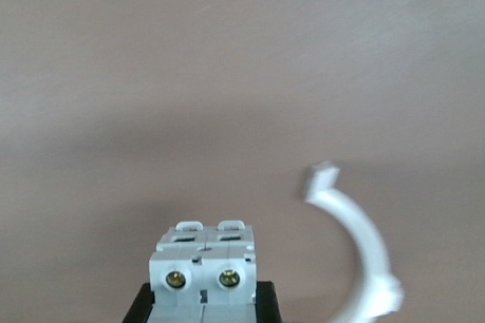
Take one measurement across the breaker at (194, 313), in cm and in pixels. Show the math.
True size ≈ 3.4 cm
Edge pixels: (149, 313), (256, 313)
Size in the image = 256 − 149 = 107 px
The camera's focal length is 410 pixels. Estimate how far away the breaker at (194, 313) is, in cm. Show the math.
Depth = focal length × true size ÷ size in the image = 410 × 3.4 ÷ 107 = 13.0 cm
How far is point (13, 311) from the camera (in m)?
0.305
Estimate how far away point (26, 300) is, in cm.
30.2
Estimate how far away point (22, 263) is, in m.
0.297
